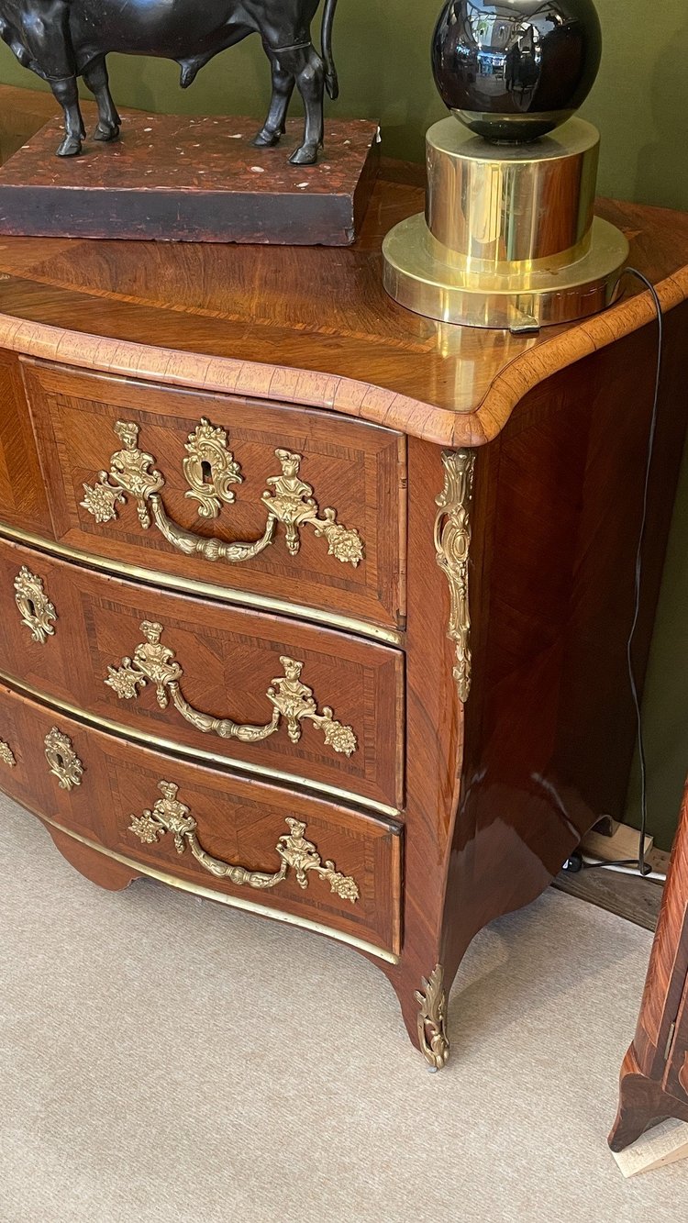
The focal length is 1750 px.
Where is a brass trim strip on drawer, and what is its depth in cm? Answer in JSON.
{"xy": [227, 899], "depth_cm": 208.8}
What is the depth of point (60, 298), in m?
1.752
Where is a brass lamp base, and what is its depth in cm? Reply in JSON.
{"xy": [507, 234], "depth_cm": 167.0}
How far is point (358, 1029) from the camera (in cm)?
210.9
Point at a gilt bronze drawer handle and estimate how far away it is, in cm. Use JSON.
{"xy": [210, 495], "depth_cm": 174.8}
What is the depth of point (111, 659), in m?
1.947
